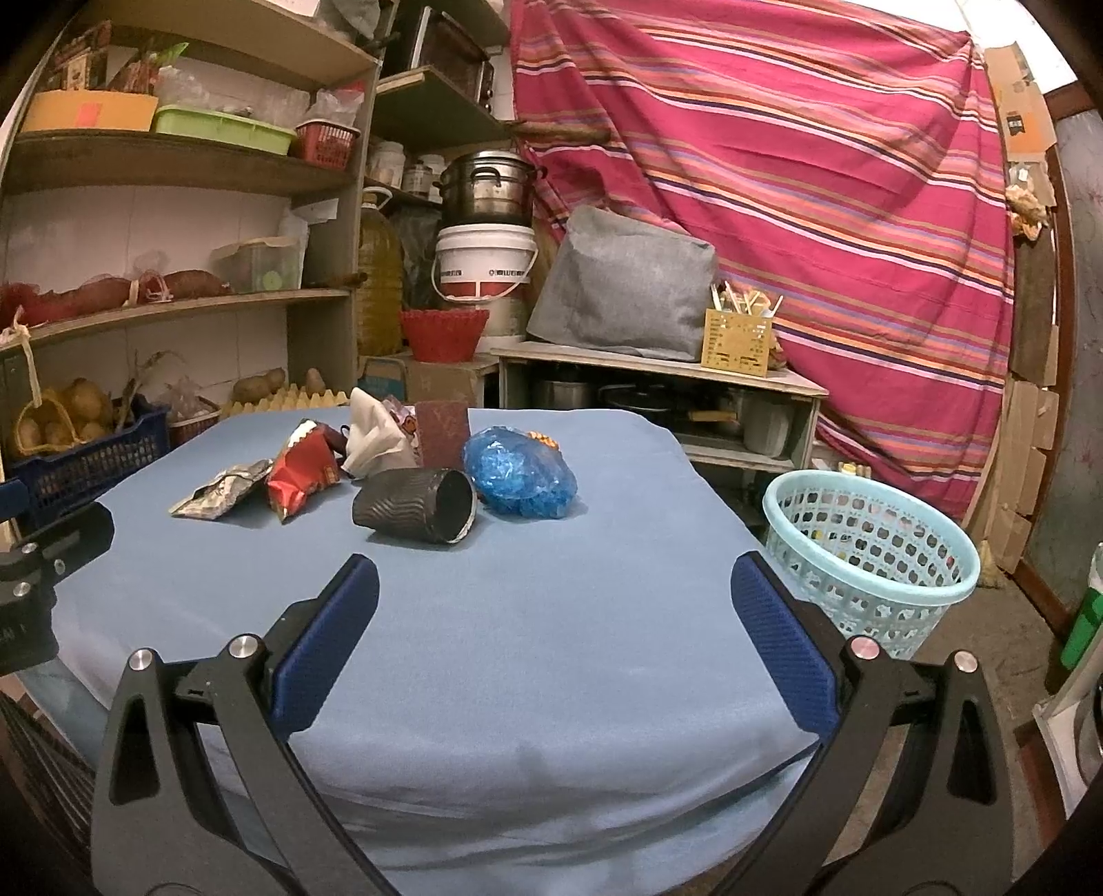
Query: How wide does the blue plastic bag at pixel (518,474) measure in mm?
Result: 71 mm.
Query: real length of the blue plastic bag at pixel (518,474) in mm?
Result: 107 mm.
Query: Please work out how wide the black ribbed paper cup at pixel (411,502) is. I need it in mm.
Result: 55 mm.
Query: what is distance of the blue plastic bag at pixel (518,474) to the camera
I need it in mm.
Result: 348 mm.
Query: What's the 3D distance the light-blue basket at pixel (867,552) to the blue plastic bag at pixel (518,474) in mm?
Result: 443 mm.
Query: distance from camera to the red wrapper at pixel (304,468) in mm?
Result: 354 mm.
